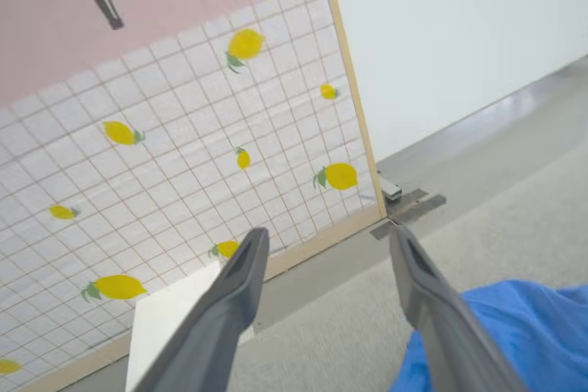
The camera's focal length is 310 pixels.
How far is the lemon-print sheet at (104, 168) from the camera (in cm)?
63.1
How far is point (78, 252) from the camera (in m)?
0.633
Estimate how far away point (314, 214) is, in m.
0.816
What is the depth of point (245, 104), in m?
0.626
